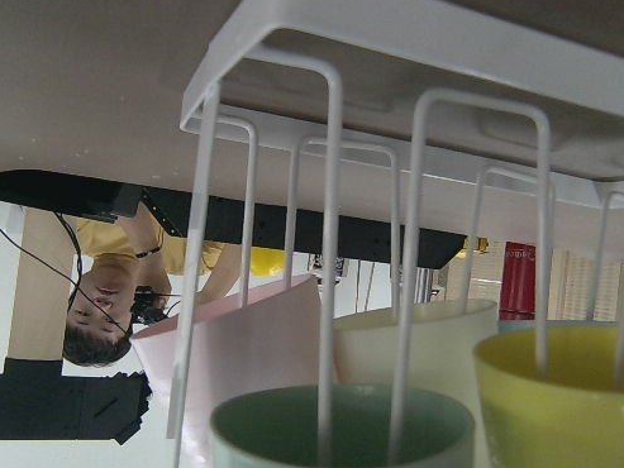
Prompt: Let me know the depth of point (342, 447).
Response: 173mm

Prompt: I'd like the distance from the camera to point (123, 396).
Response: 1148mm

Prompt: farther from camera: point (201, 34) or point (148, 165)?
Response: point (148, 165)

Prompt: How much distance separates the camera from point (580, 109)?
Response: 197mm

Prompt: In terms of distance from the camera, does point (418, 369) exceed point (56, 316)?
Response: no

